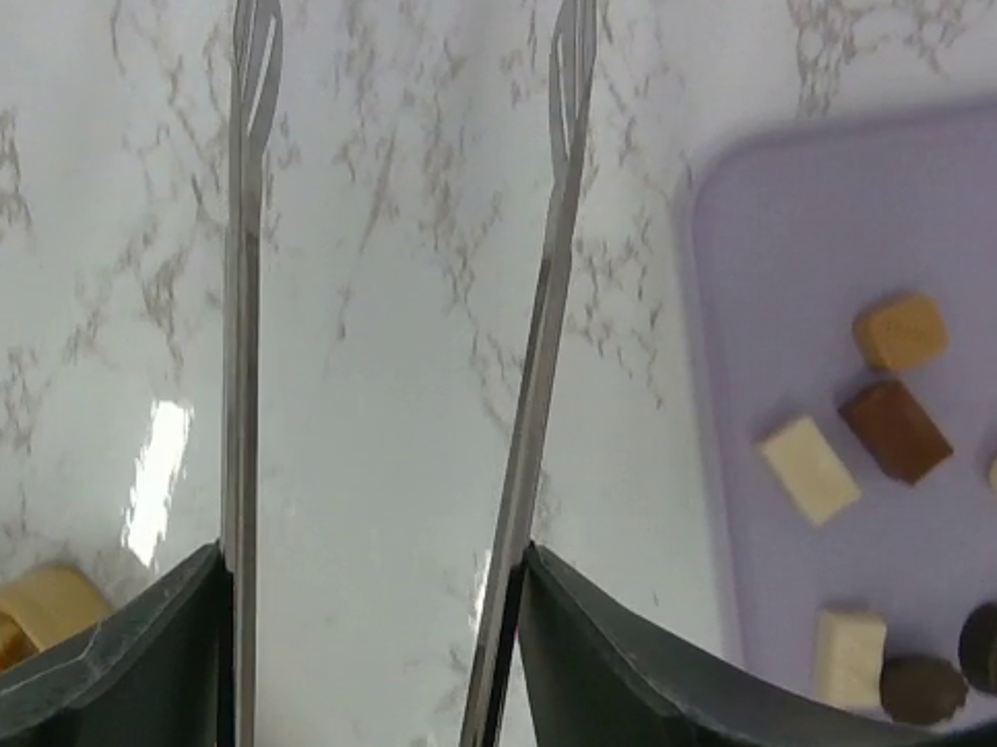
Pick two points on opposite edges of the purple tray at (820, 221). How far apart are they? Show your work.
Real size: about 18.5 cm
Edges: (866, 122), (866, 605)
Apparent size = 605 - 122 = 483 px
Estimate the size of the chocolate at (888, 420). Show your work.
Real size: about 3.8 cm
Edges: (863, 388), (928, 471)
Apparent size = sqrt((928 - 863)^2 + (471 - 388)^2) = 105 px
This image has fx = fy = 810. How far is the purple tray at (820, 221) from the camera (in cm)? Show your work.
Distance = focal length * real size / apparent size = 810 * 18.5 / 483 = 31.0 cm
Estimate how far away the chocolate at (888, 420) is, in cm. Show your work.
Distance = focal length * real size / apparent size = 810 * 3.8 / 105 = 29.3 cm
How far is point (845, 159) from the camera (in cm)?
30.4
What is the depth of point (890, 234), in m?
0.304
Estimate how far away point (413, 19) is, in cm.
30.9
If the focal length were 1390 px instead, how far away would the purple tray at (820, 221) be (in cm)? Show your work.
Distance = focal length * real size / apparent size = 1390 * 18.5 / 483 = 53.2 cm
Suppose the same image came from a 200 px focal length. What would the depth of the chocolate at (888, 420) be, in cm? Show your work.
Distance = focal length * real size / apparent size = 200 * 3.8 / 105 = 7.2 cm
